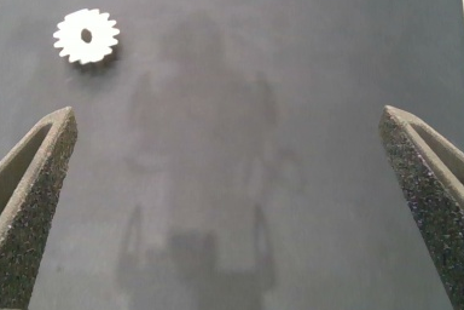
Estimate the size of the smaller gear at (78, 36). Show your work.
Real size ~ 5.2 cm
Opposite edges: (57, 39), (119, 33)
Apparent size = sqrt((119 - 57)**2 + (39 - 33)**2) = 62 px
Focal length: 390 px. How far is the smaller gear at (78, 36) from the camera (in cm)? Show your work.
Depth = focal length * real size / apparent size = 390 * 5.2 / 62 = 32.7 cm
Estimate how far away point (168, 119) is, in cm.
35.6
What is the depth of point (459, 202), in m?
0.086
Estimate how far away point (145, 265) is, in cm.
32.9
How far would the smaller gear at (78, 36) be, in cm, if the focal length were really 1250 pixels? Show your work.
Depth = focal length * real size / apparent size = 1250 * 5.2 / 62 = 104.8 cm
